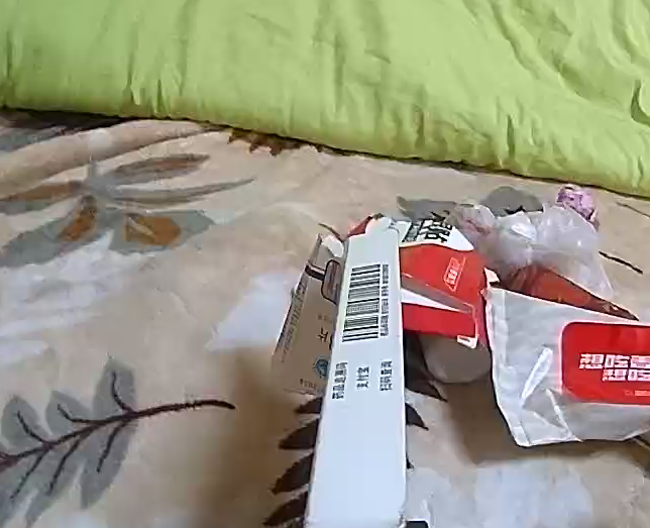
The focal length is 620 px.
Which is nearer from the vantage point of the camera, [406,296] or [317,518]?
[317,518]

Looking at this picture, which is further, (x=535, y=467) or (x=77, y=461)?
(x=535, y=467)

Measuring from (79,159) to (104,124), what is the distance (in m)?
0.059

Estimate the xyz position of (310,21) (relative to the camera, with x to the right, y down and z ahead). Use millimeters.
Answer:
(-12, -182, 439)

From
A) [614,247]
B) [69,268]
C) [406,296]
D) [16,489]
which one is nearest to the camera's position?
[16,489]

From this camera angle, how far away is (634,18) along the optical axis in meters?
0.537

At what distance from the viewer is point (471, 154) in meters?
0.449

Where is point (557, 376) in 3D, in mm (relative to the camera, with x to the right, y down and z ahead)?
(88, 41, 221)

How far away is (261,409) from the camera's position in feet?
0.694

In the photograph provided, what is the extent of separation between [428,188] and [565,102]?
16.5 cm

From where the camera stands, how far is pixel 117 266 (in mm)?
288

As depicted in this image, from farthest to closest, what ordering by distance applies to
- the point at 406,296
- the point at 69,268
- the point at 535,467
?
1. the point at 69,268
2. the point at 406,296
3. the point at 535,467

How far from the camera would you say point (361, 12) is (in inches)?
17.49

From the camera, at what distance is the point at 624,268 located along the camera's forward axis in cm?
35.9

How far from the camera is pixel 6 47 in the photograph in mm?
391

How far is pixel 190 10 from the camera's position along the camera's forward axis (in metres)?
0.425

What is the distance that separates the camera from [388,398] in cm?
10.2

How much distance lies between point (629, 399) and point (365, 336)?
13.9 cm

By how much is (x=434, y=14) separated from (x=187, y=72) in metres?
0.198

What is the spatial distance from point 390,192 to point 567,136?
16.1 centimetres

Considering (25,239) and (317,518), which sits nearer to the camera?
(317,518)

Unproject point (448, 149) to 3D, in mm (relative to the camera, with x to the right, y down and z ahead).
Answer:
(89, -86, 447)

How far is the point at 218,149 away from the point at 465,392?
0.842 feet
